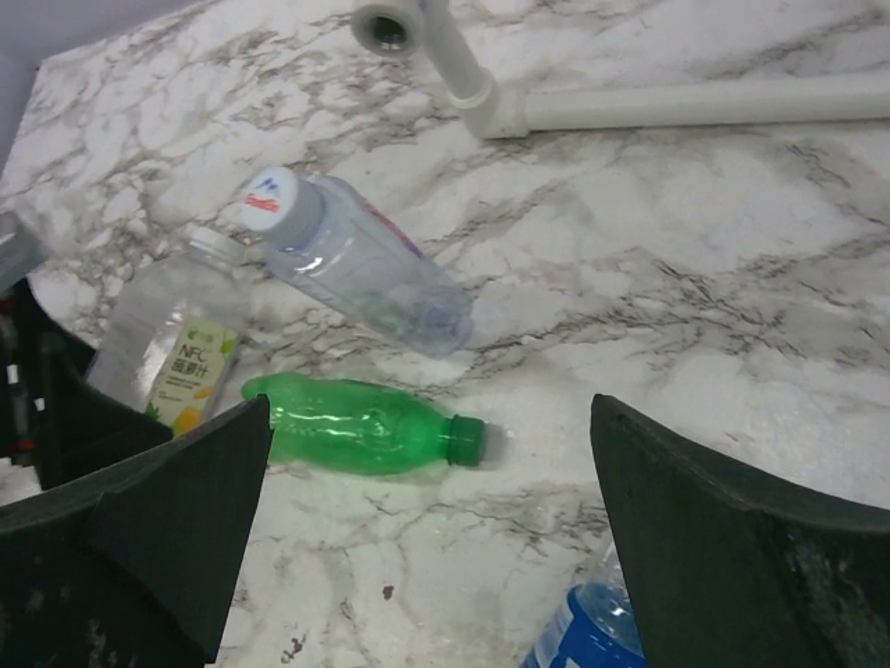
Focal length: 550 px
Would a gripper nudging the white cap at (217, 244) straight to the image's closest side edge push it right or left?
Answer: Left.
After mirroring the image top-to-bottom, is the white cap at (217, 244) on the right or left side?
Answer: Left.
